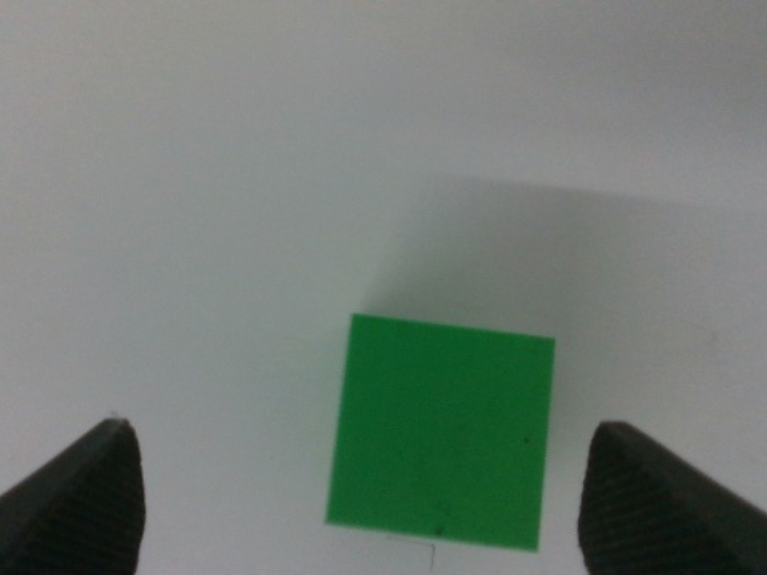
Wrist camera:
How far must the arm move sideways so the gripper is aligned with the green cube? 1.0 inches to the right.
What's the along-axis gap between the gripper tips and the green cube? 2.3 inches.
